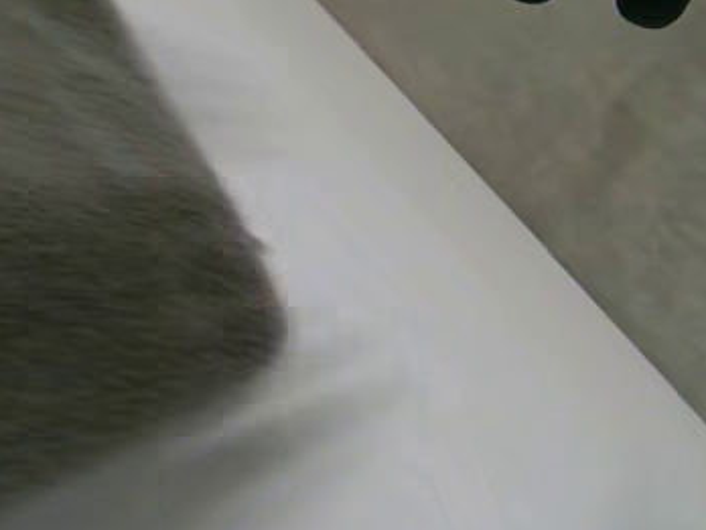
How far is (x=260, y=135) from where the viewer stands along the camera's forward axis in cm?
45.6

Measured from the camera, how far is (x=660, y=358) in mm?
642

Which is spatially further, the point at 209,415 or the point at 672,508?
the point at 672,508

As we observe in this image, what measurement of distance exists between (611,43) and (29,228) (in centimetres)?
50.5

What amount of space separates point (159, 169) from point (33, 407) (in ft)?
0.520

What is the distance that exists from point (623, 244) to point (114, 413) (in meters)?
0.498

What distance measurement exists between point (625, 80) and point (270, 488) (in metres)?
0.490

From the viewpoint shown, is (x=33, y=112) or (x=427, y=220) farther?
(x=427, y=220)

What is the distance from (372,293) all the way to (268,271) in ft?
0.229

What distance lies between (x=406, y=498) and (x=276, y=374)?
69 millimetres

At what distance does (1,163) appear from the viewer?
0.291m

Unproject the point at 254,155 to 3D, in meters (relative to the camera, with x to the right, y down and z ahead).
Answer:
(-0.054, -0.059, 0.433)

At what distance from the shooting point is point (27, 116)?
1.052 feet

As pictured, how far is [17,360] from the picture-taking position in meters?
0.235

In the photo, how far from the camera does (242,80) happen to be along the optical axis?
0.498 m

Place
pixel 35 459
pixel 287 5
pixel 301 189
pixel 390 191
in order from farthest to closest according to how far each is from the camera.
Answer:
pixel 287 5
pixel 390 191
pixel 301 189
pixel 35 459

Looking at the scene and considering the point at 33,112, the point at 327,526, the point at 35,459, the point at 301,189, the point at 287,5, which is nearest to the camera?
the point at 35,459

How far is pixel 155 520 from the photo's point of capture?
0.228 m

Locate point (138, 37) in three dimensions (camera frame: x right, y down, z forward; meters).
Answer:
(-0.121, -0.128, 0.442)

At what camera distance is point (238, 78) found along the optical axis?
0.493 metres

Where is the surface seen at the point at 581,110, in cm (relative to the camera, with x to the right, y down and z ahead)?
(18.0, -12.3, 65.5)

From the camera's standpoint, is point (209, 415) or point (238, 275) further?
point (238, 275)

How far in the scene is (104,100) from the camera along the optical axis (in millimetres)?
371
